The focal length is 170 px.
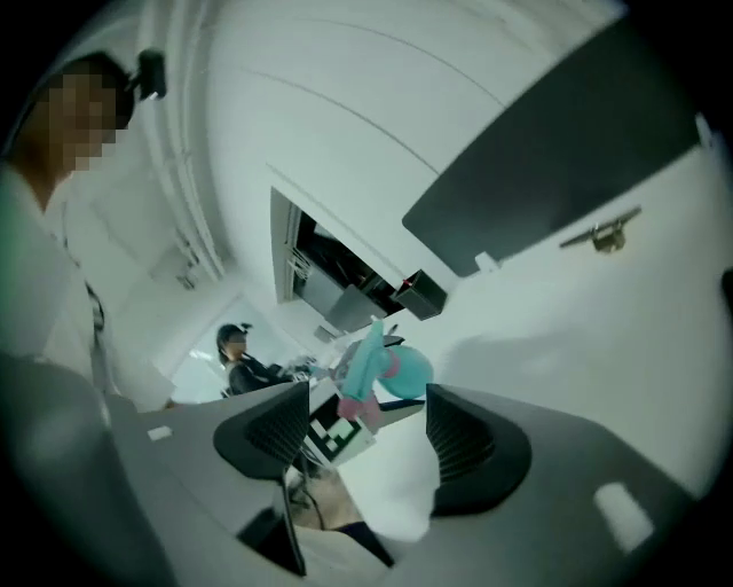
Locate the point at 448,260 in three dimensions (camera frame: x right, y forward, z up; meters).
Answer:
(0.222, 0.442, 0.093)

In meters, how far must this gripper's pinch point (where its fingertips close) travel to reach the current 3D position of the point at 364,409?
0.133

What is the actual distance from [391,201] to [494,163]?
47.6 centimetres

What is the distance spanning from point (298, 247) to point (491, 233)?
162.3cm

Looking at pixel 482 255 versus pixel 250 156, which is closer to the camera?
pixel 482 255

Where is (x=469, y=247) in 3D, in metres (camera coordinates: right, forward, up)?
(0.248, 0.378, 0.117)

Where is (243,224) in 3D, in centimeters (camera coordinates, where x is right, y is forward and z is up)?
(-121.4, 141.3, 69.4)

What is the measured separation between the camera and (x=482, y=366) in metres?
0.248

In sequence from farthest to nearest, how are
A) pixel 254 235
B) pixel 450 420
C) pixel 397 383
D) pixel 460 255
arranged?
pixel 254 235 > pixel 460 255 > pixel 397 383 > pixel 450 420

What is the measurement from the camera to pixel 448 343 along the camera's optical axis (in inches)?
14.45

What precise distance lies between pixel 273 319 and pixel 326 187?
2423 millimetres

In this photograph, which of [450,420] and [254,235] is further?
[254,235]

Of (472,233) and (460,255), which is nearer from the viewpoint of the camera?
(472,233)

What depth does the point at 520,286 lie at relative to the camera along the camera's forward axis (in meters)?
0.275

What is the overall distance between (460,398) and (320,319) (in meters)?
2.977

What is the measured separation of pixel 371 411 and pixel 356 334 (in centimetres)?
98.6

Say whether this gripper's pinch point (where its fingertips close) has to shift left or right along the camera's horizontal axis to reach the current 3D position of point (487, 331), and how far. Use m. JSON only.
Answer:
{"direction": "right", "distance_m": 0.236}

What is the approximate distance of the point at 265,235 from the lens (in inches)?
52.67

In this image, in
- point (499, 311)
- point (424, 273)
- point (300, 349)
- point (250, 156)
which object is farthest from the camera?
point (300, 349)

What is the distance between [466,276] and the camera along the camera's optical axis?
479 millimetres

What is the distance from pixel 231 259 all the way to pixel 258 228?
5.769 feet

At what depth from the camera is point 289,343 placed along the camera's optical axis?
256.8cm

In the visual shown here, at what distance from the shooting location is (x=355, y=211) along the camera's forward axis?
2.519 ft

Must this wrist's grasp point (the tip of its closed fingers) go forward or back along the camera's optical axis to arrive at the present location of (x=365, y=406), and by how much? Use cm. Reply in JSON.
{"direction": "forward", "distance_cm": 9.6}

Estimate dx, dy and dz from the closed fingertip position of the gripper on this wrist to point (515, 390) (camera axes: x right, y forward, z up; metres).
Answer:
(0.204, 0.063, -0.074)

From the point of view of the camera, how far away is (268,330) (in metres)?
2.479

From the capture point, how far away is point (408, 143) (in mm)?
465
